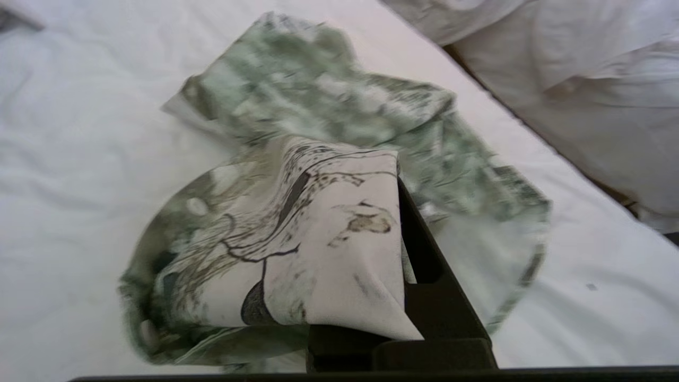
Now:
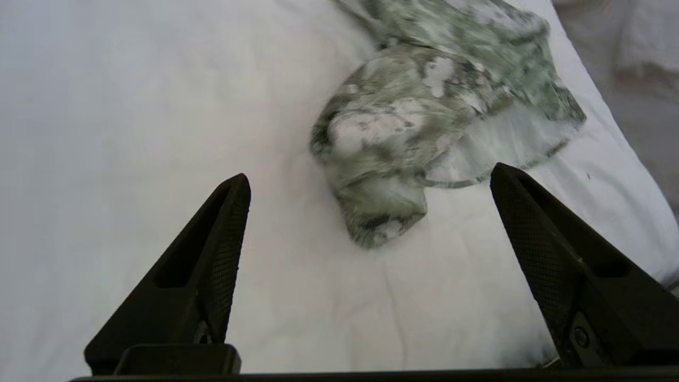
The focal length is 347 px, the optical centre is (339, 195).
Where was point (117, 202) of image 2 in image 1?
out of view
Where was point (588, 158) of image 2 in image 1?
[577, 257]
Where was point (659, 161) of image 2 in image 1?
[632, 170]
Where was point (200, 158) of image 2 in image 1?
out of view
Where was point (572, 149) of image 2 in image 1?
[552, 253]
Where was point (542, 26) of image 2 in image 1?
[446, 102]
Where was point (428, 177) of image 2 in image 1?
out of view
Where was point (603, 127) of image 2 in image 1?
[576, 197]
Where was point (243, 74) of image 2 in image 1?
out of view
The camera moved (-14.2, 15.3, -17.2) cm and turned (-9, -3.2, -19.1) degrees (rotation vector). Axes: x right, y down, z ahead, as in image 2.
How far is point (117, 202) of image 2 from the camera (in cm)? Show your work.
In image 1: out of view, so can't triangulate
Estimated depth ~ 34.7 cm
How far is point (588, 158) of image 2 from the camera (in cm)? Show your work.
In image 1: (577, 257)
Lens distortion: small
With the camera's turn undone = (577, 257) rotated by (9, 3.2, 19.1) degrees = (573, 282)
Shift in y = 282 - 158 = 124 px
Pixels from centre = 282 - 195 = 87 px
Depth = (focal length * move down - pixels from centre * move ahead) / shift = (347 * 15.3 - 87 * (-17.2)) / 124 = (5309.1 - (-1496.4)) / 124 = 6805.5 / 124 = 54.9 cm
